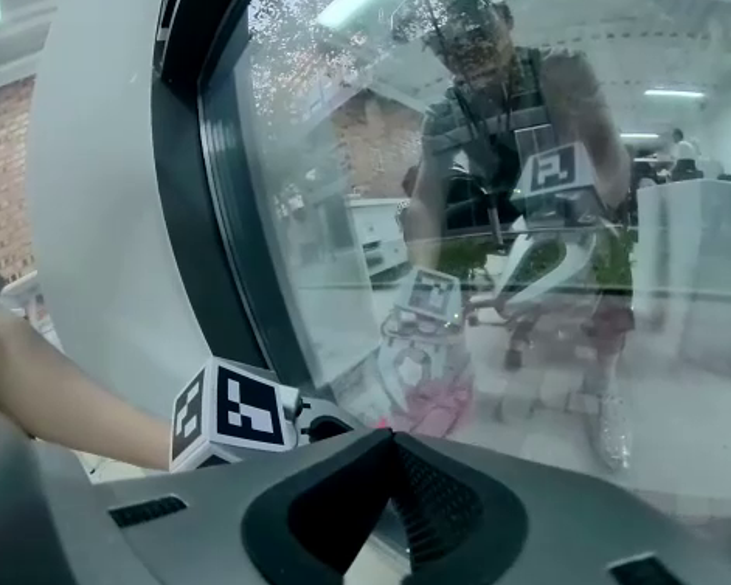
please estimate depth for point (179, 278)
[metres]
0.391 meters
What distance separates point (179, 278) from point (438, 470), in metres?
0.508 meters
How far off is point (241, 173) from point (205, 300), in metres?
0.264 meters
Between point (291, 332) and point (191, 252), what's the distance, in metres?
0.269 meters
